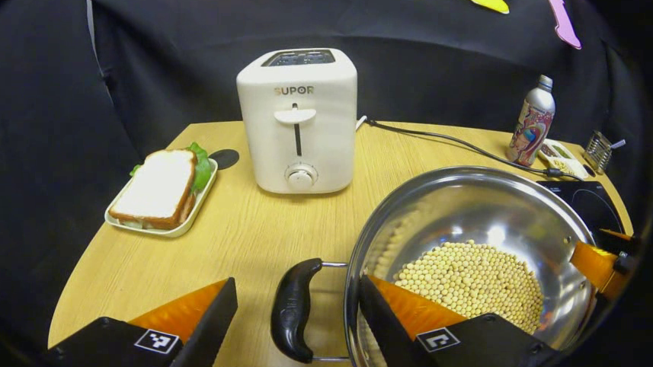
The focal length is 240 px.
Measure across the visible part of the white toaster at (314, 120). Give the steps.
True size ≈ 11.0 cm
Endpoints: (243, 120), (356, 120)
Size in pixels = 356 - 243 = 113 px
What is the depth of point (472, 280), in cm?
16.6
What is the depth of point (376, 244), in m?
0.16
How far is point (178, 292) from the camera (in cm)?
18.6
